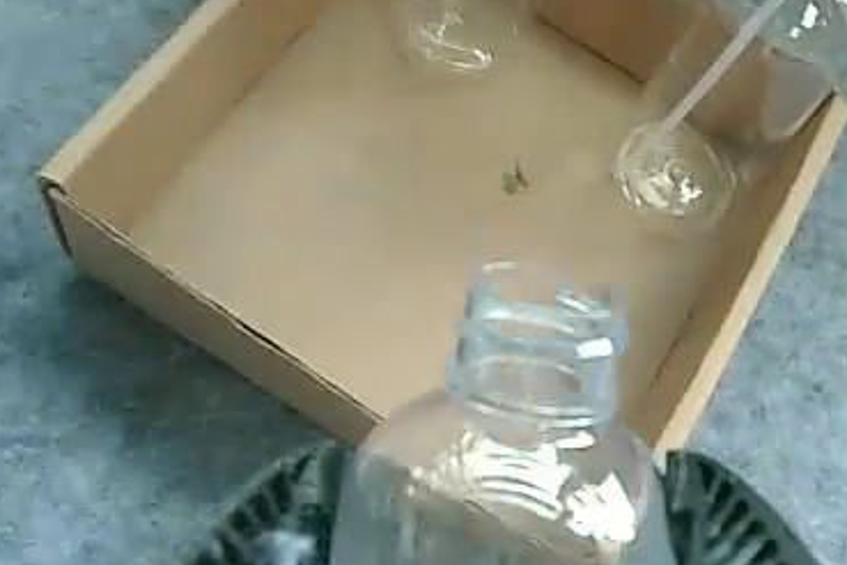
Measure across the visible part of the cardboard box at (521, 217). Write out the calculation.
Real size ~ 15.4 cm
Opposite edges: (199, 9), (731, 353)
Apparent size = sqrt((731 - 199)**2 + (353 - 9)**2) = 634 px
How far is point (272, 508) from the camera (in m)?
0.108
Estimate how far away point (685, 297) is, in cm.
29.9
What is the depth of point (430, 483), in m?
0.108
